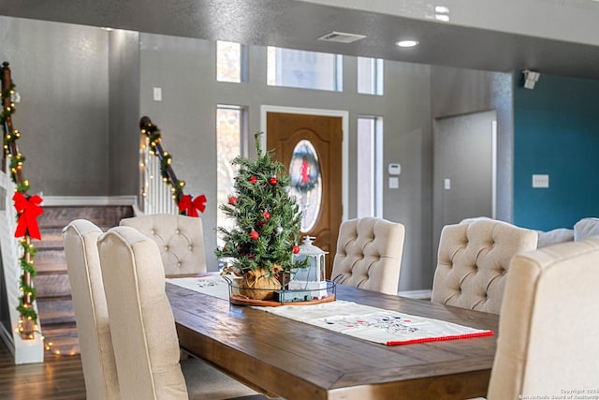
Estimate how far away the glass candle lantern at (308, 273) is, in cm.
278.9
